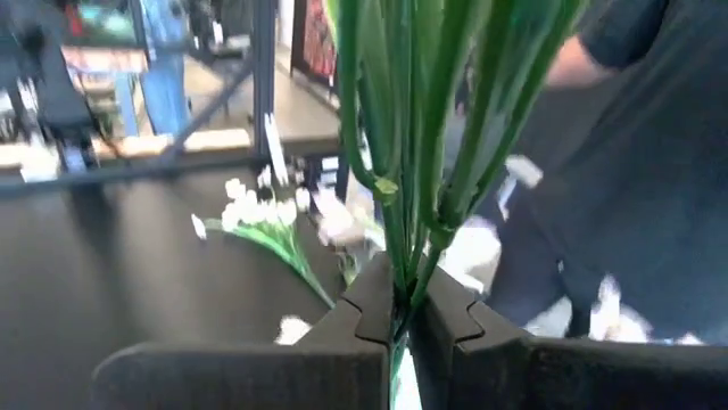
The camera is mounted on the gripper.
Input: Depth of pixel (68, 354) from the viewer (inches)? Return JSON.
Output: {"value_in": 16.5}
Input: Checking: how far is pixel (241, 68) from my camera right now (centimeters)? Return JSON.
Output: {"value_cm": 75.3}
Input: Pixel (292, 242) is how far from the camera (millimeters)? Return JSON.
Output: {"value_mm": 638}
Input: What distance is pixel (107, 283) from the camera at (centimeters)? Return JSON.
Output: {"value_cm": 51.1}
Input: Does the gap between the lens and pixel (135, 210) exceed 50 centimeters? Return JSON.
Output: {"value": true}
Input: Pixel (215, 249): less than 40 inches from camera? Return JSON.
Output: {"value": true}
